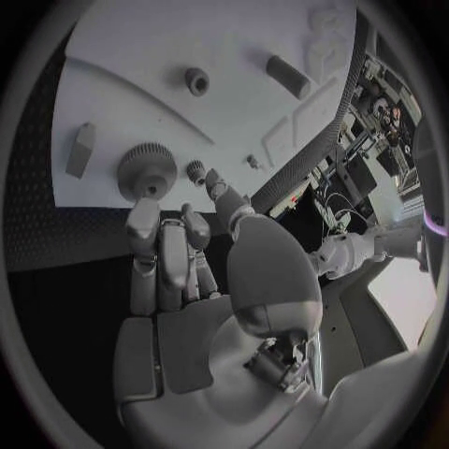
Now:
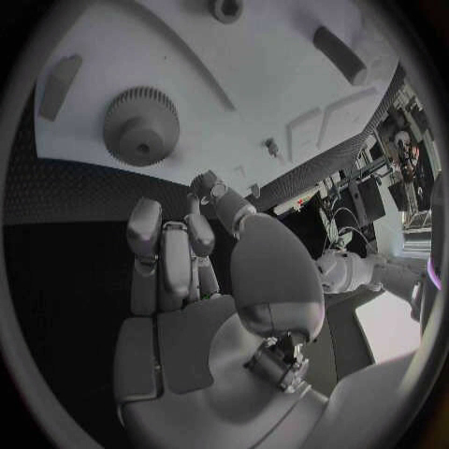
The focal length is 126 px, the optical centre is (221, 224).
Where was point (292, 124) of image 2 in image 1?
[266, 138]
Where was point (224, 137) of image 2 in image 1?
[212, 165]
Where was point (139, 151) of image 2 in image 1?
[149, 192]
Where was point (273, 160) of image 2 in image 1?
[256, 172]
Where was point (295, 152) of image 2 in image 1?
[274, 159]
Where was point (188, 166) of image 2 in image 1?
[185, 195]
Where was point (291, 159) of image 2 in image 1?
[272, 165]
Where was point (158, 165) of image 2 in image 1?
[163, 198]
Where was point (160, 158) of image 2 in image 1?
[165, 194]
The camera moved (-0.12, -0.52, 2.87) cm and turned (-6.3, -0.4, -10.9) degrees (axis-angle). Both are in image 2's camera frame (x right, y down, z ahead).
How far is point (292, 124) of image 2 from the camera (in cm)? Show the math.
Same point in image 1: (266, 138)
Lens distortion: too large to triangulate
Depth: about 12.8 cm
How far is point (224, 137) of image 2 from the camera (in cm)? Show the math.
Same point in image 1: (212, 165)
Lens distortion: too large to triangulate
Depth: about 12.8 cm
